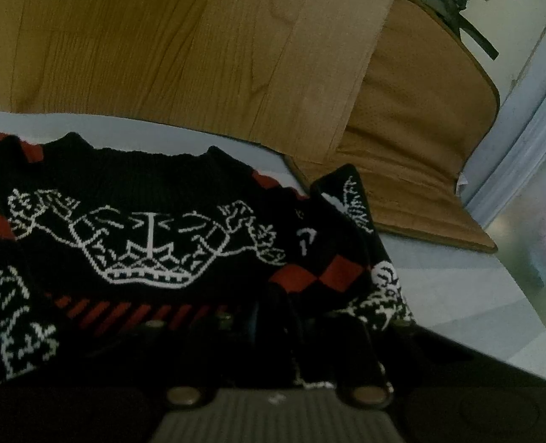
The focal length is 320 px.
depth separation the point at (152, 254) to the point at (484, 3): 13 cm.
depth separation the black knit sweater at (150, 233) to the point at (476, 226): 26 cm.
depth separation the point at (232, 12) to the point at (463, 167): 27 cm.
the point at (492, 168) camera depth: 50 cm.
